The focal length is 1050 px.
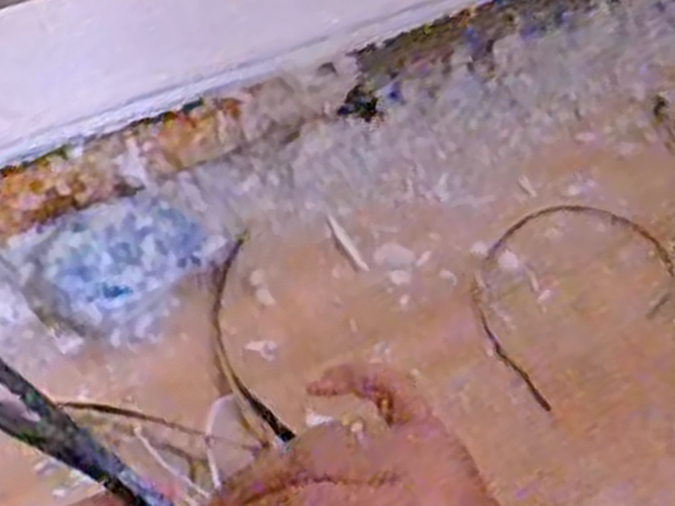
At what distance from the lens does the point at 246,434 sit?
50.3 cm

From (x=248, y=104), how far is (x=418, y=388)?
0.206 m

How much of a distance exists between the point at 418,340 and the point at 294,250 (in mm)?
93

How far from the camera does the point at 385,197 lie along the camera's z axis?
2.069ft

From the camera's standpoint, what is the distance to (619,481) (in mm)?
495

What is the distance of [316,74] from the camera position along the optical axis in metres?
0.643

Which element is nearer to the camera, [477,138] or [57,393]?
[57,393]

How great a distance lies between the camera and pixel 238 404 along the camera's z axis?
517mm

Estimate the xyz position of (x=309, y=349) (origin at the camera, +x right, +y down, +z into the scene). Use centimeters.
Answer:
(-1.4, 5.0, 54.5)

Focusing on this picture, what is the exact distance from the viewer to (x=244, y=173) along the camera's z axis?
0.635 meters

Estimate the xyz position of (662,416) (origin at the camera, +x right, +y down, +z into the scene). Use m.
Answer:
(0.166, 0.084, 0.524)

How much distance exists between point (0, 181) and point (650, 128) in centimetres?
39.8

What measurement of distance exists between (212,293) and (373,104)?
0.626 ft

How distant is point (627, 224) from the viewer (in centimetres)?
62.2

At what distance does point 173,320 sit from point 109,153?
10.9 cm

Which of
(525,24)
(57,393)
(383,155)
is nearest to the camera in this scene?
(57,393)

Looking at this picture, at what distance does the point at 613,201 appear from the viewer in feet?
2.080

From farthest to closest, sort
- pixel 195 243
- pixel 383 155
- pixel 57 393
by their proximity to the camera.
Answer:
pixel 383 155 > pixel 195 243 > pixel 57 393

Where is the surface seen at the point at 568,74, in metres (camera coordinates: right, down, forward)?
(0.158, -0.123, 0.714)

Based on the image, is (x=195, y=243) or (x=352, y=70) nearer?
(x=195, y=243)

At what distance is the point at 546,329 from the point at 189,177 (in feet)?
0.743

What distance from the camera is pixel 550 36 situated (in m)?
0.734

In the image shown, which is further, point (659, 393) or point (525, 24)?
point (525, 24)
